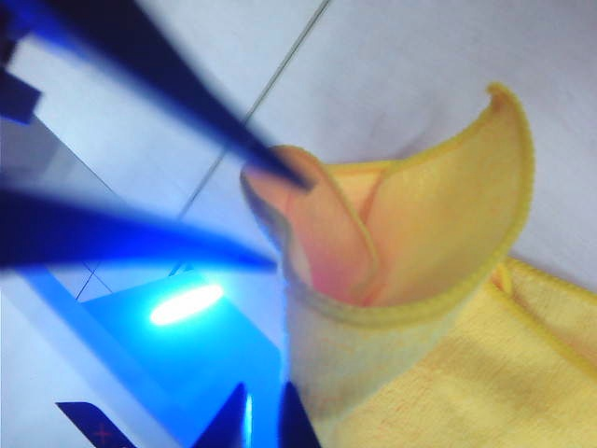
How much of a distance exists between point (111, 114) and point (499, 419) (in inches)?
10.00

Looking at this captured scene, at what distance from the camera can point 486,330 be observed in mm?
191

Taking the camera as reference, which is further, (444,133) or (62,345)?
(62,345)

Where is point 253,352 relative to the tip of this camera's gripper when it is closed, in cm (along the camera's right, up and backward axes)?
(-2.0, -3.7, -14.8)

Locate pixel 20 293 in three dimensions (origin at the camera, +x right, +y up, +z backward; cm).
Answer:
(-19.9, -5.0, -29.9)

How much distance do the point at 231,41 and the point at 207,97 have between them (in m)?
0.133

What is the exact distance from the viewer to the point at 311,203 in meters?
0.185

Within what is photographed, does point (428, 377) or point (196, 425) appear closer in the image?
point (428, 377)

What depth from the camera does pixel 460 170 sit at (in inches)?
7.18

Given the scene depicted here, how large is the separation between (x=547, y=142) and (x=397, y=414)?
0.465 feet

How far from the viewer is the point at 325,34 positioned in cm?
20.1

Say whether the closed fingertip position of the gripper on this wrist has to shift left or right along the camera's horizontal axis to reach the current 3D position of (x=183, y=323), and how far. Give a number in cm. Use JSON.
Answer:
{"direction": "left", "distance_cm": 6.5}

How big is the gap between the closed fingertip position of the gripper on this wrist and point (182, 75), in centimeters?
7.3

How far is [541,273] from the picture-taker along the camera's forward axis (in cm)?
18.5

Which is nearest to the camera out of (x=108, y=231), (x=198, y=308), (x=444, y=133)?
(x=108, y=231)

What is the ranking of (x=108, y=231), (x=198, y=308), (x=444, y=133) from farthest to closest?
1. (x=198, y=308)
2. (x=444, y=133)
3. (x=108, y=231)

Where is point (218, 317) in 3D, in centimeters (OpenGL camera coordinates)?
(-5.0, -5.6, -24.9)

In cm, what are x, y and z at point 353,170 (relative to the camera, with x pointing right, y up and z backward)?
(2.3, 2.5, -20.1)

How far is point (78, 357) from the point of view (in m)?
0.291

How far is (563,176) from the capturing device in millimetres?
179

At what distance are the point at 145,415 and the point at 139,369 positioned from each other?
0.033m

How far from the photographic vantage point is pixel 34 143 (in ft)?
0.887

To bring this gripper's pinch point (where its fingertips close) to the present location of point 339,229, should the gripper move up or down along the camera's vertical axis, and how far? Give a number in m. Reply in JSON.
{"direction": "up", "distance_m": 0.034}

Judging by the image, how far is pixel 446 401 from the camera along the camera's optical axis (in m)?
0.197

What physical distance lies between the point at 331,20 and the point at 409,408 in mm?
188

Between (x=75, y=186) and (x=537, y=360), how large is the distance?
0.882ft

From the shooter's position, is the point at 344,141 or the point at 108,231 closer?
the point at 108,231
